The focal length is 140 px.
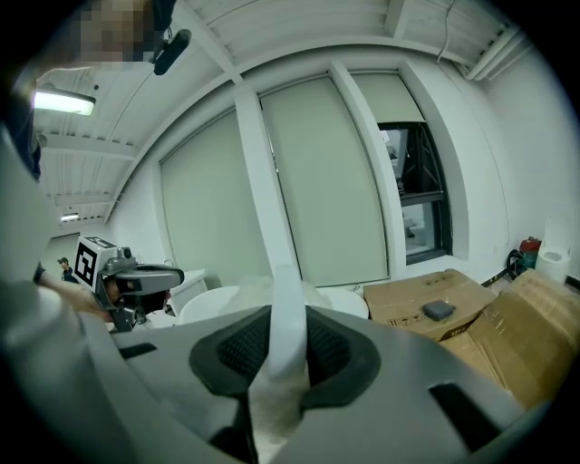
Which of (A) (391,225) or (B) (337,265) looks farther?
(B) (337,265)

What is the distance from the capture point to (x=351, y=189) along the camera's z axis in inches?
39.57

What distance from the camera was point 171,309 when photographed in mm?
980

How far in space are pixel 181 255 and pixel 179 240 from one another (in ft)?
0.62

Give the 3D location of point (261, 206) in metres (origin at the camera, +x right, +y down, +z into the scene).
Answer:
(-0.232, -0.223, 1.045)

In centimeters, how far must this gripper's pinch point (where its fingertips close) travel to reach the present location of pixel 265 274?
119.6

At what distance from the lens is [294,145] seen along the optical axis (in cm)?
103.9

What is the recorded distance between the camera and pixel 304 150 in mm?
1029

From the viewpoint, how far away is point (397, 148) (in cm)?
108.8

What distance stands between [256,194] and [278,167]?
1.020 feet

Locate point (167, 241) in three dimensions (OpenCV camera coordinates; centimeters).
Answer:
(-163.2, 8.9, 144.5)

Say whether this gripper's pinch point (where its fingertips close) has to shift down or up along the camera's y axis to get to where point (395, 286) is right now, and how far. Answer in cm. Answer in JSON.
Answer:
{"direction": "down", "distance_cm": 27.8}

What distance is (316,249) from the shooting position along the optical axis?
3.702 ft

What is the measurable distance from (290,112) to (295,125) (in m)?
0.16

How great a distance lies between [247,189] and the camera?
1.16 metres

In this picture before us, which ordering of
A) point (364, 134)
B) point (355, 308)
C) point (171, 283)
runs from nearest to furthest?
point (171, 283)
point (355, 308)
point (364, 134)

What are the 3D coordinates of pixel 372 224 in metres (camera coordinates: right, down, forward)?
(0.651, -0.084, 1.010)

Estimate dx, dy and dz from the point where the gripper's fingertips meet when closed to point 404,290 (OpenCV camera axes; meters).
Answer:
(0.688, 0.282, 0.544)

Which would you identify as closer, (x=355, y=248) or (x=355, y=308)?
(x=355, y=308)

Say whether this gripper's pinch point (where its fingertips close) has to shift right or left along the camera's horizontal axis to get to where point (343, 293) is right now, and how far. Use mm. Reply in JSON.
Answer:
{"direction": "right", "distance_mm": 375}

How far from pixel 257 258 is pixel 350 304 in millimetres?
852

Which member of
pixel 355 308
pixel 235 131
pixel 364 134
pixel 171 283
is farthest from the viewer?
pixel 235 131

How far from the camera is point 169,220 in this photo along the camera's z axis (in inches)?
57.18

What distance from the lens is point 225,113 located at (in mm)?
1091

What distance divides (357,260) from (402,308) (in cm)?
56.4

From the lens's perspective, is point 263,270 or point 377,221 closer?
point 377,221

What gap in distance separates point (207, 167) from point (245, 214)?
2.299 feet
